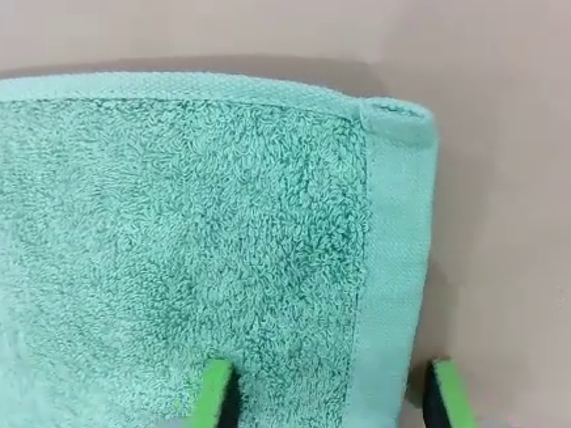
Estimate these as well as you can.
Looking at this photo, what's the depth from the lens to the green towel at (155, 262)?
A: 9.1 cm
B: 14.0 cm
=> B: 14.0 cm
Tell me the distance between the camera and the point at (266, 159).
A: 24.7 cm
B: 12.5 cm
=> B: 12.5 cm
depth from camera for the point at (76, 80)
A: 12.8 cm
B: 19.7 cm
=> A: 12.8 cm
